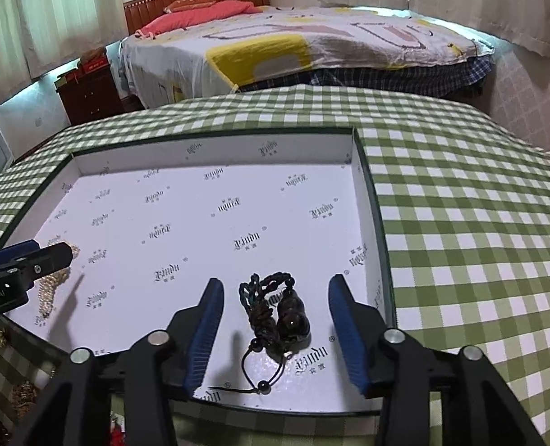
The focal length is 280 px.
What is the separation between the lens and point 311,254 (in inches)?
6.90

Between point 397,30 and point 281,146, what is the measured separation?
0.909m

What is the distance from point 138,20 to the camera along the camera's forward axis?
160.9cm

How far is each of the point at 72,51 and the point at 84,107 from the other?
566 mm

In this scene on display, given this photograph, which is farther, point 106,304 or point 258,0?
point 258,0

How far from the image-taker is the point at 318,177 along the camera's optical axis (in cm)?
22.9

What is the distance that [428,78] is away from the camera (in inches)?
29.22

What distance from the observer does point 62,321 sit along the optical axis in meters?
0.148

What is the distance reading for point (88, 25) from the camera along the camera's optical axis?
1.379 metres

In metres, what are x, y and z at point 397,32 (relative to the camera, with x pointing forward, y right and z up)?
(0.729, 0.431, 0.665)

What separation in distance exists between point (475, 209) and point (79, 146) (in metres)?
0.529

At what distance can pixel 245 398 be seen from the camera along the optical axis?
116mm

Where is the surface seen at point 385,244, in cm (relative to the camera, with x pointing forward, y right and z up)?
(13.2, 5.6, -1.1)

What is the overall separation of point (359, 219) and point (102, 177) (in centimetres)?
27.5

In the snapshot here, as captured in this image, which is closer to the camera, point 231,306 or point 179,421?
point 179,421

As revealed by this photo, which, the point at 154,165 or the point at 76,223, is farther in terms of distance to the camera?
the point at 154,165

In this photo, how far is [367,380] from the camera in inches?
2.51

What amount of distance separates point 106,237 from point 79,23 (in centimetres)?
239.3

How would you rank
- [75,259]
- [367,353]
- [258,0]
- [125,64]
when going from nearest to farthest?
[367,353] < [75,259] < [125,64] < [258,0]

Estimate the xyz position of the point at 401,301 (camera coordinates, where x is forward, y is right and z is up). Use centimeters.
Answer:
(14.6, 7.4, -4.6)

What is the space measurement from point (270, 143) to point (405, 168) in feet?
0.418

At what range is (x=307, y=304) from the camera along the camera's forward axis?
151mm

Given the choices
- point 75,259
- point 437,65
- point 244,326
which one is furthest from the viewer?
point 437,65
